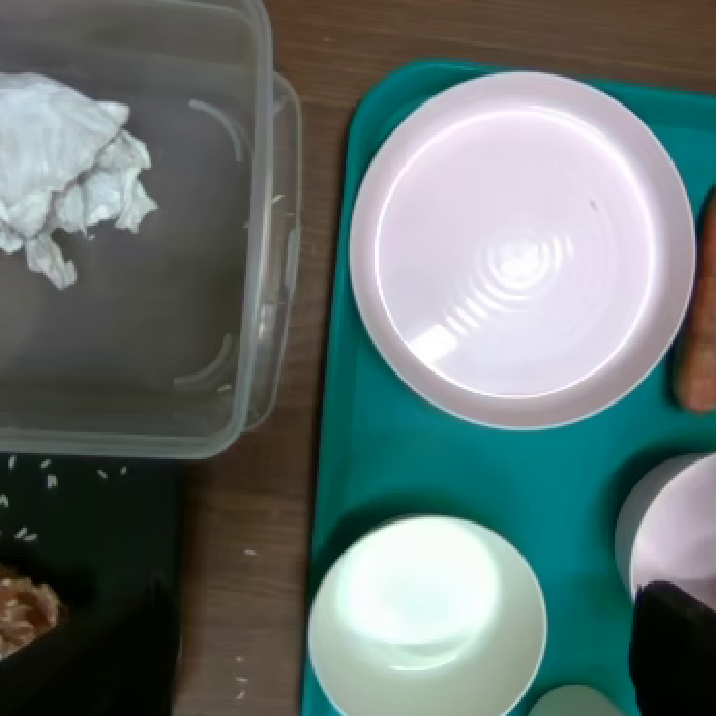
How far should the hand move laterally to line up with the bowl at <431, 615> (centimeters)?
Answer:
Right: 1.4cm.
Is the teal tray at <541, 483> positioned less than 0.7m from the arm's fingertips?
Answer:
Yes.
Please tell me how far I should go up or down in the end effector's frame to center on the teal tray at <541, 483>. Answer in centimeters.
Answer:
Down: 15.5cm.
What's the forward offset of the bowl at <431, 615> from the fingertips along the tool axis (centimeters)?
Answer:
20.7cm.
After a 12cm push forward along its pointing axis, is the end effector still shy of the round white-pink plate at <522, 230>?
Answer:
Yes.
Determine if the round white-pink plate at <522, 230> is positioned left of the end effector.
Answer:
No.
